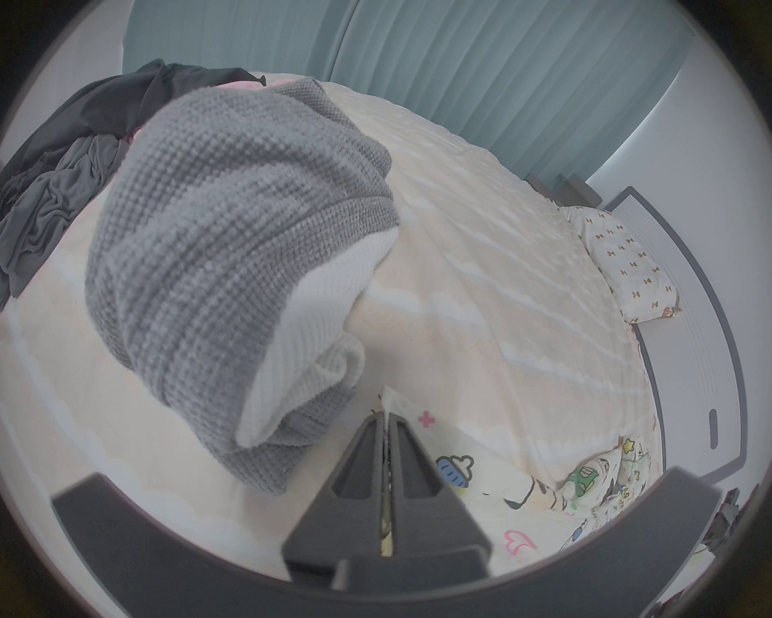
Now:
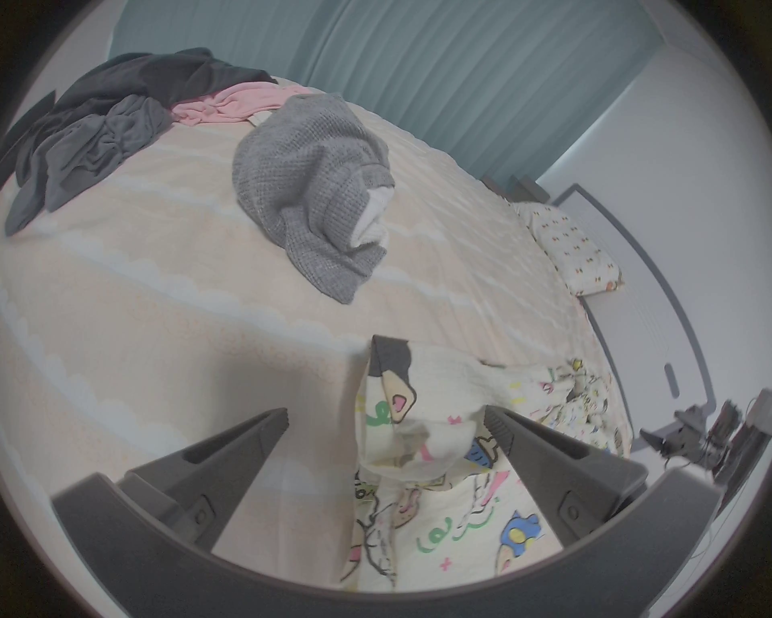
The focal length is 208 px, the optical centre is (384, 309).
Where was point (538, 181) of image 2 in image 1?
[589, 182]
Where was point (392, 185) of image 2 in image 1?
[394, 221]
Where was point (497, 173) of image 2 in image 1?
[542, 171]
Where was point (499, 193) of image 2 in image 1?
[547, 195]
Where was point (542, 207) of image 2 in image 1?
[595, 213]
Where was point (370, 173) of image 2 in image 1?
[315, 235]
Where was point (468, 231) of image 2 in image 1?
[517, 269]
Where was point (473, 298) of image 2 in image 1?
[510, 427]
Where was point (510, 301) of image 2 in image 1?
[565, 389]
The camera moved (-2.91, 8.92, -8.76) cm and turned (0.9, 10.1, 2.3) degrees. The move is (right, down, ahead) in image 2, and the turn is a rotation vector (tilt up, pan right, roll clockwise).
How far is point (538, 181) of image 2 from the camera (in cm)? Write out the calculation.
Match in image 1: (589, 182)
Lens distortion: too large to triangulate
Depth: about 121.8 cm
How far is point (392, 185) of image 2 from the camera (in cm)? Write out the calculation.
Match in image 1: (394, 221)
Lens distortion: too large to triangulate
Depth: about 22.3 cm
